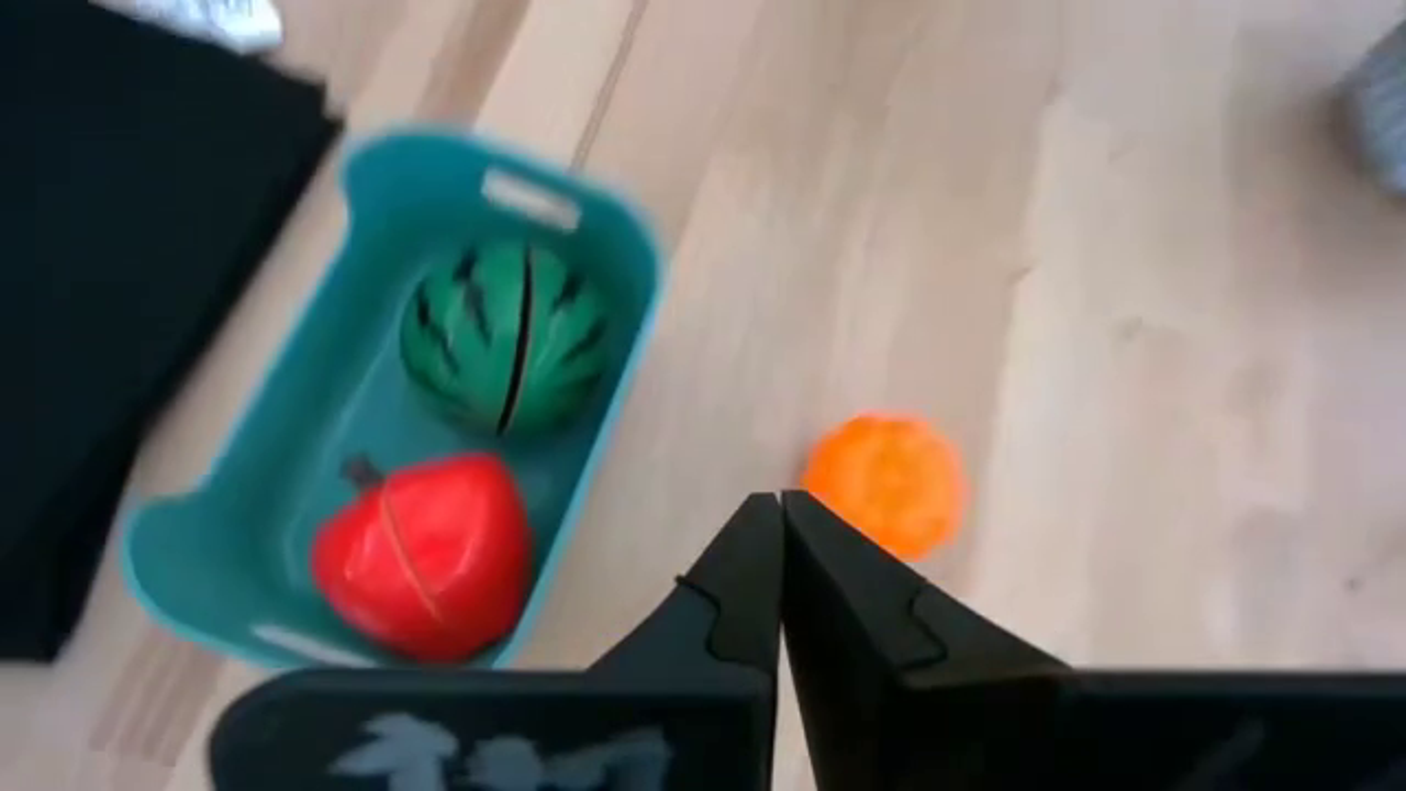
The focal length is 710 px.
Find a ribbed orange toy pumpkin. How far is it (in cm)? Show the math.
Pixel: (882, 475)
Edge pixels: (833, 431), (957, 529)
Size in the image = √((957 - 833)² + (529 - 431)²) = 158 px
Actual size ≈ 5.0 cm
Distance from the camera = focal length · actual size / size in the image = 710 · 5.0 / 158 = 22.5 cm
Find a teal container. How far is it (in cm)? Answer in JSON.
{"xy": [442, 190], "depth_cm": 22.7}
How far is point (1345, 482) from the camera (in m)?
0.296
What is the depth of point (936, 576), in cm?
25.9
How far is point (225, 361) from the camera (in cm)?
24.3
